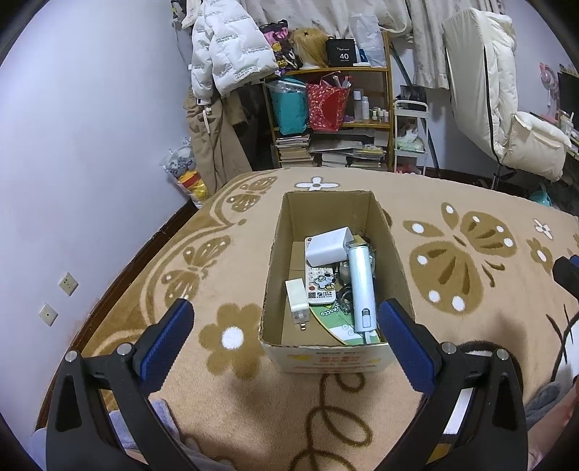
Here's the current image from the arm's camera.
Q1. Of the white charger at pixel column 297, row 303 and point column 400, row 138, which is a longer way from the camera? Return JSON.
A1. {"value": "point column 400, row 138"}

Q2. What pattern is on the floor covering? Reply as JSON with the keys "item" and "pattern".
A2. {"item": "floor covering", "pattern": "flowers"}

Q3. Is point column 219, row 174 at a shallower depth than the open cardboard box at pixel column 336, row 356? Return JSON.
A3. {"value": false}

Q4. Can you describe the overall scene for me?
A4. An open box holding several small items sits on a floor covering in a lived-in room. Behind it is a shelf loaded with bags, bottles and stacks of papers, with a white puffy jacket hanging to its left. Dark blue gripper parts show along the bottom and right edges of the view.

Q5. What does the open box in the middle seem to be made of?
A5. Cardboard

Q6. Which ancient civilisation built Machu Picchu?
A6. The Inca

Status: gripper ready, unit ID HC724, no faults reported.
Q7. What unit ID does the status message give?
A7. The unit ID is HC724.

